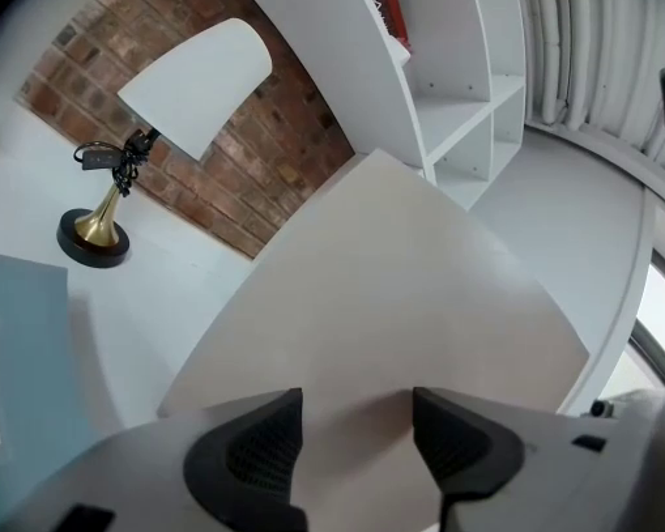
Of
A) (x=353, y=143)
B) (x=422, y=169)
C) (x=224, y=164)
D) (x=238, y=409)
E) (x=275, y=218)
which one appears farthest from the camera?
(x=275, y=218)

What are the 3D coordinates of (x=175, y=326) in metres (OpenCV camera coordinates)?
(-0.251, 0.087, 0.266)

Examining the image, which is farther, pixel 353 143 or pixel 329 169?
pixel 329 169

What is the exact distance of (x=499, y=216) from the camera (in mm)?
816

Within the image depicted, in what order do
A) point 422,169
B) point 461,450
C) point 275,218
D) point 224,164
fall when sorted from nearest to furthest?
point 461,450 < point 422,169 < point 224,164 < point 275,218

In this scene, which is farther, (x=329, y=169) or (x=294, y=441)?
(x=329, y=169)

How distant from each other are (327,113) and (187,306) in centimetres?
58.4

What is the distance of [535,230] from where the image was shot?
68.5 centimetres

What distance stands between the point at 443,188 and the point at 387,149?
35.7 centimetres

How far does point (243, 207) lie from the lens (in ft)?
1.741

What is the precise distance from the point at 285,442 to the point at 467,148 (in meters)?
0.831

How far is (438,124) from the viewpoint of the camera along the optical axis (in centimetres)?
39.7

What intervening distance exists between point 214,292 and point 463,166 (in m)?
0.892

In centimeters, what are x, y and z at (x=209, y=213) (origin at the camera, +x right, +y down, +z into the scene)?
(-32.2, -14.2, 48.7)

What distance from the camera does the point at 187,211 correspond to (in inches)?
17.74

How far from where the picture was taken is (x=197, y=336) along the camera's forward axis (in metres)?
0.289

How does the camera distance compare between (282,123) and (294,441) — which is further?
(282,123)

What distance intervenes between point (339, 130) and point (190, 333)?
62.7cm

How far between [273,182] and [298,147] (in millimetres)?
119

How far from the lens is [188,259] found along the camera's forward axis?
43.6 centimetres

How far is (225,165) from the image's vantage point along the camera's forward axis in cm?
45.0

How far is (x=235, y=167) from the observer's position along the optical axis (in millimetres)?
467

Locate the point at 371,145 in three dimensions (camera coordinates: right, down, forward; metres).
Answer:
(0.090, -0.301, 0.455)
